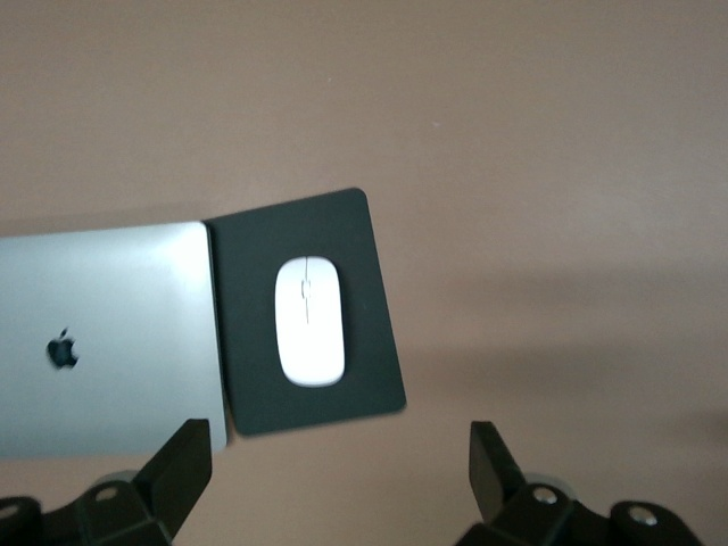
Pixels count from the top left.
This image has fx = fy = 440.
1. 300 mm: is the point at (460, 526) farther than that from the camera?
Yes.
2. Checking: how far is the point at (255, 357) from my camera right now, in millimeters? Number only.
407
3. Please tell me the depth of the point at (675, 218) as seen from the camera. Use millimeters. Number only.
381
4. Quick one: depth of the point at (640, 416), in millimeters? Number only.
391
5. How far away does the point at (556, 477) sit from the point where this was shot, in millimeters? Number only.
398
6. camera to the point at (73, 445) distance pls
Use millimeters. Number only.
412
7. What's the straight distance from the point at (556, 477) over to the point at (273, 493), in millimeters? Number only.
263
8. What distance separates the point at (273, 493) from the camera, in millimeters? Number only.
415
